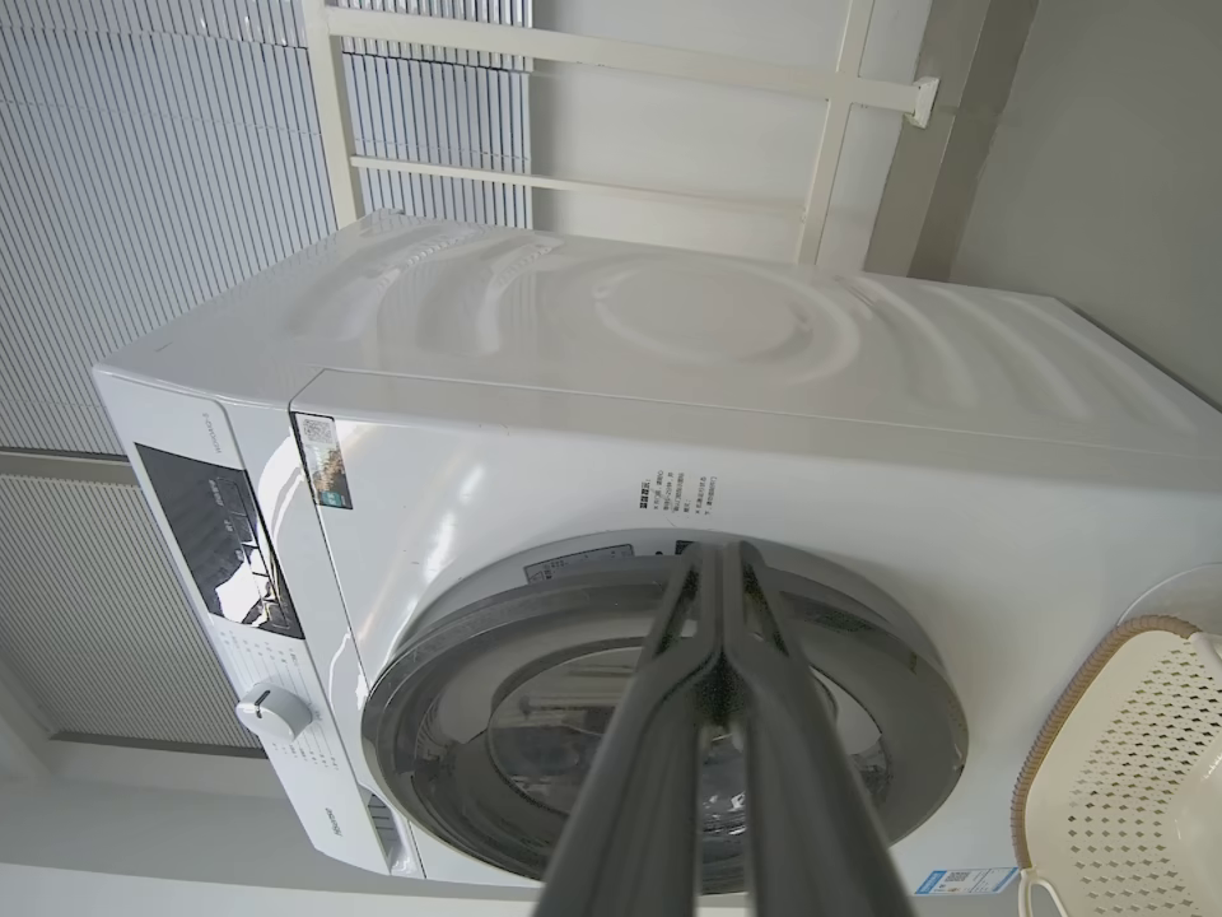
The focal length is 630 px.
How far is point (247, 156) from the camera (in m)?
1.063
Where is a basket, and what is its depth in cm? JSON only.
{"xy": [1186, 800], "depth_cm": 51.4}
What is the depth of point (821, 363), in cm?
49.0
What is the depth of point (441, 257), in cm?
57.6
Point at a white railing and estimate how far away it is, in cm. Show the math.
Position in the image: (705, 71)
Opposite edges: (321, 131), (844, 131)
Span in the image = 844 - 321 = 523 px
Actual span ≈ 84.9 cm
Depth = focal length × actual span / span in the image = 630 × 84.9 / 523 = 102.3 cm
